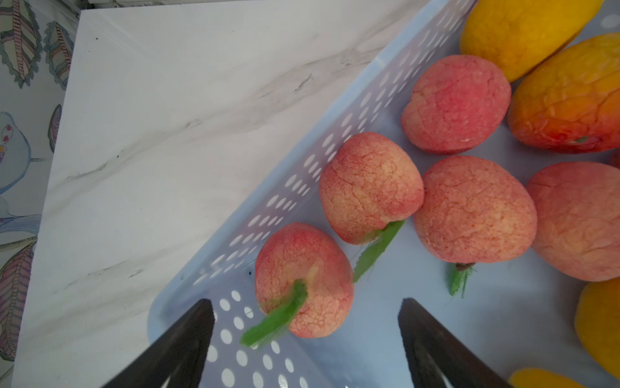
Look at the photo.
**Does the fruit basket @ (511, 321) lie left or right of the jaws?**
right

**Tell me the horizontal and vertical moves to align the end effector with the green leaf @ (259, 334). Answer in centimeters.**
2.5 cm to the left, then 2.9 cm down

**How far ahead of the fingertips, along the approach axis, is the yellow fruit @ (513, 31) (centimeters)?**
~8.1 cm

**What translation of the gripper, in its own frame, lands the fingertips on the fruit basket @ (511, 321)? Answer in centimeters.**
14.2 cm to the right, then 5.7 cm down, then 3.3 cm forward

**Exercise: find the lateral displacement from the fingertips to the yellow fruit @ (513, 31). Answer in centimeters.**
11.4 cm to the right

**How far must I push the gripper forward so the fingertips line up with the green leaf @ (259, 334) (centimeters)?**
~0.8 cm

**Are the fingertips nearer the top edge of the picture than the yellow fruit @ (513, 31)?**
no

